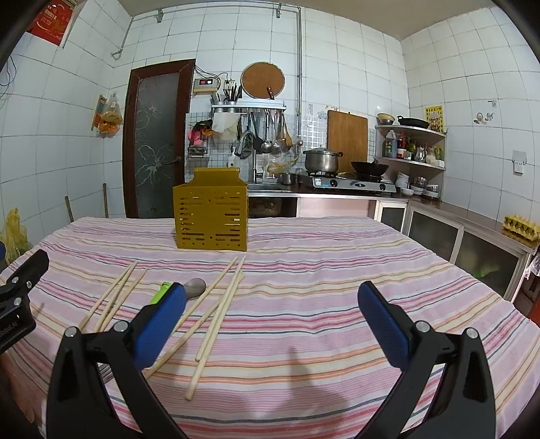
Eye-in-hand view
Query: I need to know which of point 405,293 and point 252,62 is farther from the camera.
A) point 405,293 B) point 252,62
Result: B) point 252,62
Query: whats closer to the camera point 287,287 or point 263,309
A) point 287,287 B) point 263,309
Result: B) point 263,309
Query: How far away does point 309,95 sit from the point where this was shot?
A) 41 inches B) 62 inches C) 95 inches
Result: B) 62 inches
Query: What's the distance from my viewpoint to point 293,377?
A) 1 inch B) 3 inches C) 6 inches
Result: C) 6 inches
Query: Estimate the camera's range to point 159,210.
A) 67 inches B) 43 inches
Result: A) 67 inches
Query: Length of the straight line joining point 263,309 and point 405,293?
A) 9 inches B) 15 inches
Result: A) 9 inches
